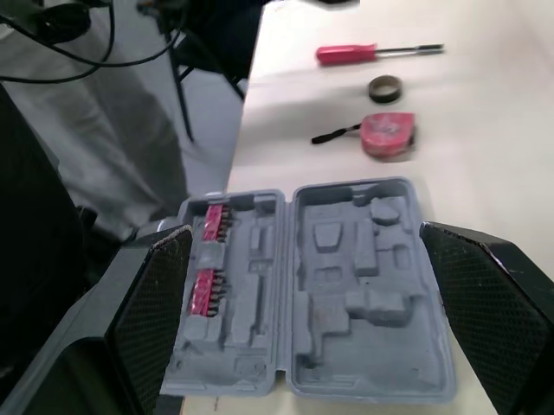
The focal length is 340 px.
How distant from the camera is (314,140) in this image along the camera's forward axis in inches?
16.39

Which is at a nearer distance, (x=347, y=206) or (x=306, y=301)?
(x=306, y=301)

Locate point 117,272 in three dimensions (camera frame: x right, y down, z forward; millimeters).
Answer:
(-32, 13, 67)

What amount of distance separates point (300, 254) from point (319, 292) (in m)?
0.042

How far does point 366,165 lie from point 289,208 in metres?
0.105

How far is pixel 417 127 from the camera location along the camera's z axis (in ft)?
1.300

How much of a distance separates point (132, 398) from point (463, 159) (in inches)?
14.95

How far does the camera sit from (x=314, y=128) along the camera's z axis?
1.423ft

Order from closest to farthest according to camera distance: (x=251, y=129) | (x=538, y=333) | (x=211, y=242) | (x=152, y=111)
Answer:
1. (x=538, y=333)
2. (x=211, y=242)
3. (x=251, y=129)
4. (x=152, y=111)

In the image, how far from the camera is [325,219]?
346 millimetres

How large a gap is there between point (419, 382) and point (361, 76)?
0.384 m

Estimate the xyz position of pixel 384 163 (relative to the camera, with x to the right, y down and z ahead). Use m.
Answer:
(0.118, -0.047, 0.377)

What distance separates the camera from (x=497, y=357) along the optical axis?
0.225 ft

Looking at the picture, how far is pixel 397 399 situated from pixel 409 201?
17.3 cm

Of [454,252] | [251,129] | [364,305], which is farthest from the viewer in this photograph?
[251,129]

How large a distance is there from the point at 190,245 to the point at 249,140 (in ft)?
1.196

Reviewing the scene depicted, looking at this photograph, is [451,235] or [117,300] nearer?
[117,300]

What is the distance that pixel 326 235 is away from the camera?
0.331m

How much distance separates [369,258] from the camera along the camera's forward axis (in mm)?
299

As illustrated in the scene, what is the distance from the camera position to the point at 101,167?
81.8 centimetres

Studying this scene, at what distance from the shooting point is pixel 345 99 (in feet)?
1.479

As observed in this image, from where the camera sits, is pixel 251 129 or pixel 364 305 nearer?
pixel 364 305

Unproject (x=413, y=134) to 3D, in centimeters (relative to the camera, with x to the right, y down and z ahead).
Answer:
(15.6, -8.3, 39.0)
